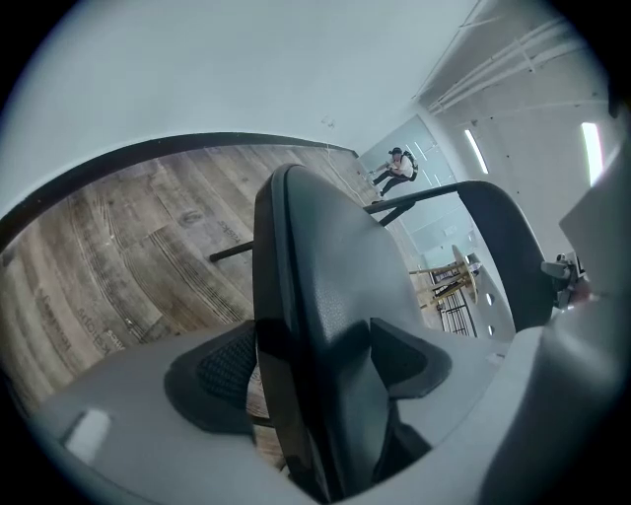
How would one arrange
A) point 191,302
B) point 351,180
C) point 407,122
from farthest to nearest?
point 407,122 > point 351,180 > point 191,302

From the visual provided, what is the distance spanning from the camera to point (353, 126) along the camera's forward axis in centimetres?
180.0

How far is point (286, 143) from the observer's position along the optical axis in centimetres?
107.3

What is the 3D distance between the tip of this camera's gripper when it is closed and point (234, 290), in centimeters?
41.1

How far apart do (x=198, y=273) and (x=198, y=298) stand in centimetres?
7.1

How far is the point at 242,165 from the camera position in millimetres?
652

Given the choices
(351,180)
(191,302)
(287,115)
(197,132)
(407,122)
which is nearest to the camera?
(191,302)

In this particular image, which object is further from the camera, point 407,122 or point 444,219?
point 444,219

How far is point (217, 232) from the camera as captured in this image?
1.484ft

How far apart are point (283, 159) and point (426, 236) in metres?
5.180

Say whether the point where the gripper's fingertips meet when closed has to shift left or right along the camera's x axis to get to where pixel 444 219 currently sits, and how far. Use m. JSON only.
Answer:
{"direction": "right", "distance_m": 4.081}

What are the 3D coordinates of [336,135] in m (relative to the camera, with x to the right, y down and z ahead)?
(0.305, -1.534, 1.730)

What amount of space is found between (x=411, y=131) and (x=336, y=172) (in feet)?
11.839

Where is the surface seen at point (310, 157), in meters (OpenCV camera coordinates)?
(-0.040, -0.895, 1.329)

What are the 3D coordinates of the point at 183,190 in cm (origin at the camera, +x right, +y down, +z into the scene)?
(-45.4, -20.2, 40.3)

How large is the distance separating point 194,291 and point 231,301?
109mm

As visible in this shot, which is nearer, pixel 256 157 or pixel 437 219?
pixel 256 157

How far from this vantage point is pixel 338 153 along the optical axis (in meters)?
2.419

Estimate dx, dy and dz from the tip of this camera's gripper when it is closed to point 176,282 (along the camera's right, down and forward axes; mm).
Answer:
(-375, 38, 202)

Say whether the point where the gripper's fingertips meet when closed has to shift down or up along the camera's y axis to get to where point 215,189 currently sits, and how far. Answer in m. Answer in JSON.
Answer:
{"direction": "up", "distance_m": 0.283}

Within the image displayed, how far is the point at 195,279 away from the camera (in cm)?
35.2

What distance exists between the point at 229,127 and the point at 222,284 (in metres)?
0.697

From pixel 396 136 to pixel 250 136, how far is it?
4.516m

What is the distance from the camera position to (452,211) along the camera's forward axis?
356.8 cm

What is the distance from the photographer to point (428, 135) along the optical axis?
293.0 cm

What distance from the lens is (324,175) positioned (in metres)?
1.381

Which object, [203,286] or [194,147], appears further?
[194,147]
